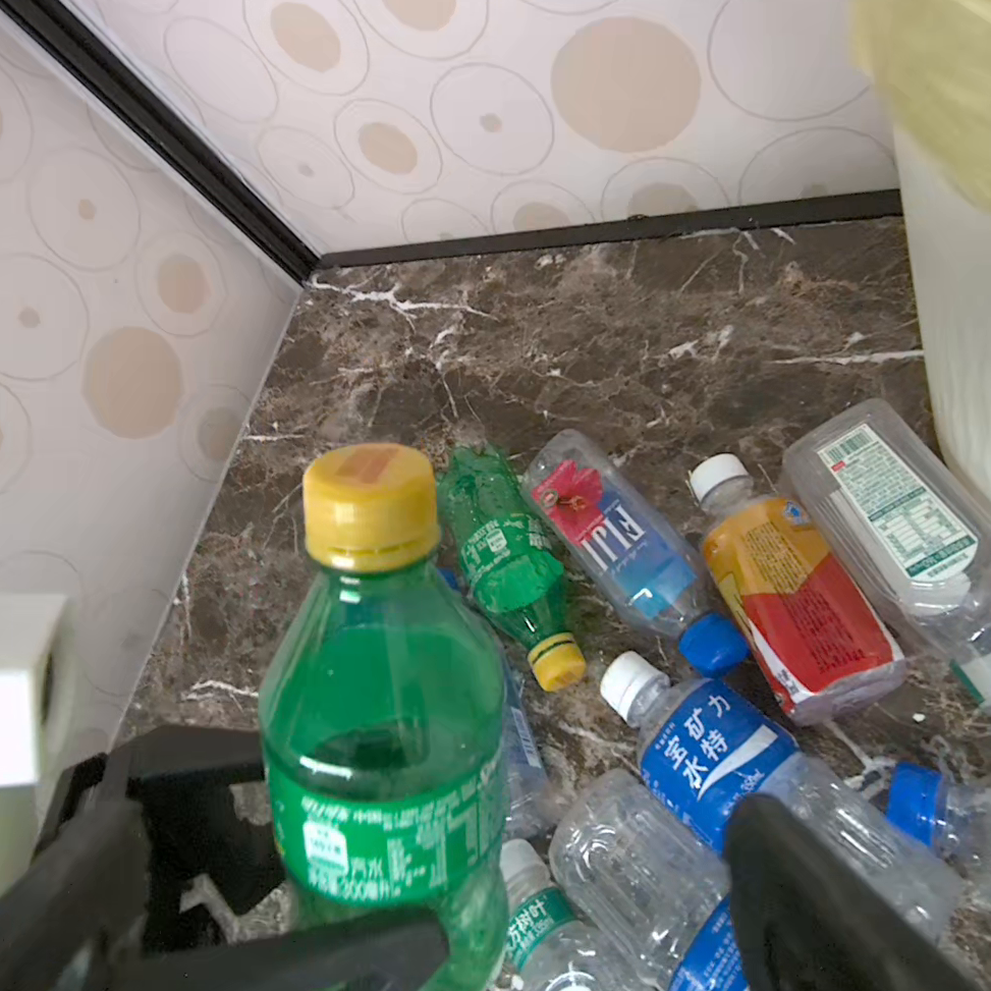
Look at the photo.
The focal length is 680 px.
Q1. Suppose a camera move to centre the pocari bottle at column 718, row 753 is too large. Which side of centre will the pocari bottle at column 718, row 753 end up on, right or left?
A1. left

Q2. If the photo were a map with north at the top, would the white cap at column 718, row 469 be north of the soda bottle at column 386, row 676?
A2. yes

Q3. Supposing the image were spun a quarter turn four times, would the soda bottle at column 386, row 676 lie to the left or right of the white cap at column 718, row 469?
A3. left

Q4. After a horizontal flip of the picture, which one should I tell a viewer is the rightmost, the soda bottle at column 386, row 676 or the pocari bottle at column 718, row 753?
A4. the soda bottle

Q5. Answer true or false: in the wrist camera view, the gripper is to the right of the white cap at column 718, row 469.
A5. false

